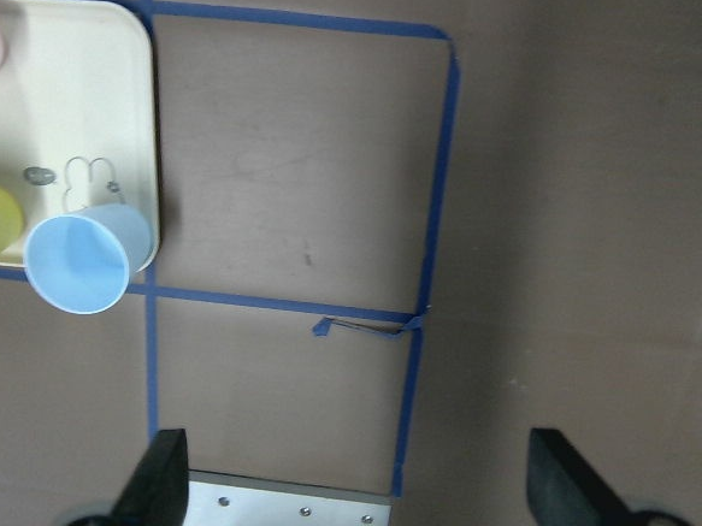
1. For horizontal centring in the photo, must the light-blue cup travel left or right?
right
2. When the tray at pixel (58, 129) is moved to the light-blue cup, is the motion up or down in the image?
down
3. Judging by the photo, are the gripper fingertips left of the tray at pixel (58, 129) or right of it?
right
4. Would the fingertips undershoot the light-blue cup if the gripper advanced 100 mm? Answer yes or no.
Yes.
